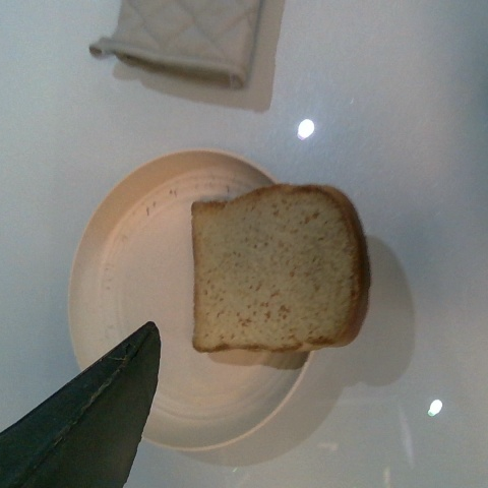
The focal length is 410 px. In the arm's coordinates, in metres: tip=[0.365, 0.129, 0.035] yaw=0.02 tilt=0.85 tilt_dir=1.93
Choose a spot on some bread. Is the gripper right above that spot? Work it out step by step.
Bread: at (283, 264)
Going straight down, the gripper lands at: (402, 353)
Error right in the image ≈ -0.067 m
Error up in the image ≈ 0.054 m
Image right, in the arm's axes = (cos(yaw), sin(yaw)) = (cos(0.02), sin(0.02)) = (1.000, 0.020)
Image up, in the arm's axes = (-sin(yaw), cos(yaw)) = (-0.020, 1.000)
Move = error right · image right + error up · image up = -0.067 · (1.000, 0.020) + 0.054 · (-0.020, 1.000) = (-0.068, 0.053) m
Goal = tip + move = (0.365, 0.129) + (-0.068, 0.053) = (0.297, 0.182) m
Length of the move = √((-0.068)² + 0.053²) = 0.086 m
Lined up (within 0.02 m)? 0.086 ≥ 0.02, so no
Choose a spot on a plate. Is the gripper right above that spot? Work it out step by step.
Plate: at (131, 280)
Going straight down, the gripper lands at: (402, 353)
Error right in the image ≈ -0.220 m
Error up in the image ≈ 0.058 m
Image right, in the arm's axes = (cos(yaw), sin(yaw)) = (cos(0.02), sin(0.02)) = (1.000, 0.020)
Image up, in the arm's axes = (-sin(yaw), cos(yaw)) = (-0.020, 1.000)
Move = error right · image right + error up · image up = -0.220 · (1.000, 0.020) + 0.058 · (-0.020, 1.000) = (-0.221, 0.054) m
Goal = tip + move = (0.365, 0.129) + (-0.221, 0.054) = (0.144, 0.183) m
Length of the move = √((-0.221)² + 0.054²) = 0.228 m
Lined up (within 0.02 m)? 0.228 ≥ 0.02, so no
